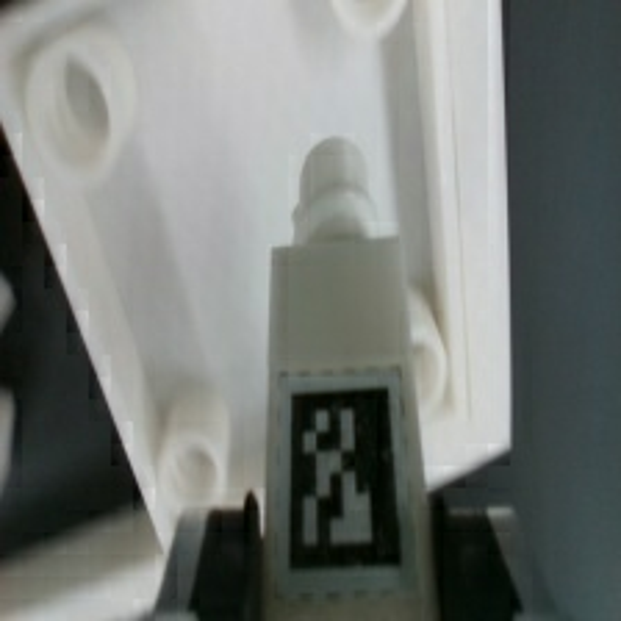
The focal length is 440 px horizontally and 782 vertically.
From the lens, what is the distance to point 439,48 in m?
0.17

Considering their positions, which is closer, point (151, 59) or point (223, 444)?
point (151, 59)

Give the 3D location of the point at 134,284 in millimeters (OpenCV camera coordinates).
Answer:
(-89, -6, 217)

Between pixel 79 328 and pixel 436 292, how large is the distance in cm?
18.2

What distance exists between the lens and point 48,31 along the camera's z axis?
6.40 inches

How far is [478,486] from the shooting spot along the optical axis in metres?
0.28

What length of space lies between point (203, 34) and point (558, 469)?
0.26 meters

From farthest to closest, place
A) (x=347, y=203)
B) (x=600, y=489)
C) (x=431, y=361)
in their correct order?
(x=600, y=489)
(x=431, y=361)
(x=347, y=203)

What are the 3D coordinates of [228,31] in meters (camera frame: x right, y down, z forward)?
(-0.037, -0.065, 0.186)

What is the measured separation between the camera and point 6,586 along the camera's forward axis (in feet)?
0.83

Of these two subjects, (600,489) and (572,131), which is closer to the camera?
(572,131)

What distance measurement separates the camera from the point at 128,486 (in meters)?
0.25

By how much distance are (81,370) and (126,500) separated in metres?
0.05

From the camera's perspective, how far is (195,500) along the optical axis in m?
0.23

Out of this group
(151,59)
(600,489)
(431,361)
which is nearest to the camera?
(151,59)

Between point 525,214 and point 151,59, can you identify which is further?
point 525,214

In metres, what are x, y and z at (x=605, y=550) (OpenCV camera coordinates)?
(0.208, 0.098, 0.313)

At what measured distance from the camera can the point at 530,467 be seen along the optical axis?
28.0 centimetres

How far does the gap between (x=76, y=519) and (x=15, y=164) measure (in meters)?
0.12

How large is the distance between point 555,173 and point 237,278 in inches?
6.44

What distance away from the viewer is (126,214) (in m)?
0.21

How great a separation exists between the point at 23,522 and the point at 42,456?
0.109 ft

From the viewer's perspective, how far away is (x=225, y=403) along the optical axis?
0.791 ft
